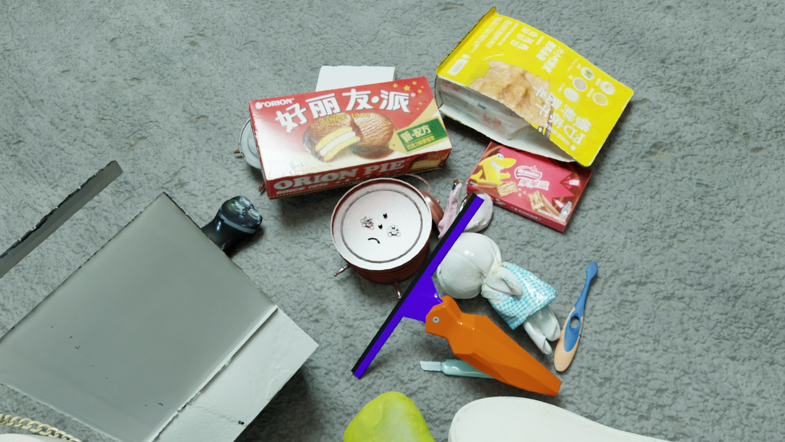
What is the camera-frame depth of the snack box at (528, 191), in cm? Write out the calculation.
Edges: (477, 163), (577, 204)
Real size parallel to the image plane ≈ 13.7 cm
Size in pixels = sqrt((577 - 477)^2 + (204 - 163)^2) = 108 px
Focal length ≈ 560 px
Distance from the camera = focal length * real size / size in pixels = 560 * 13.7 / 108 = 71.0 cm
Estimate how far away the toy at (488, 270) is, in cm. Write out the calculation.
Edges: (446, 204), (551, 353)
Real size parallel to the image plane ≈ 20.6 cm
Size in pixels = sqrt((551 - 446)^2 + (353 - 204)^2) = 182 px
Distance from the camera = focal length * real size / size in pixels = 560 * 20.6 / 182 = 63.4 cm
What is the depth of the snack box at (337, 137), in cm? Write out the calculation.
Edges: (258, 152), (442, 121)
Real size parallel to the image plane ≈ 23.8 cm
Size in pixels = sqrt((442 - 258)^2 + (152 - 121)^2) = 187 px
Distance from the camera = focal length * real size / size in pixels = 560 * 23.8 / 187 = 71.3 cm
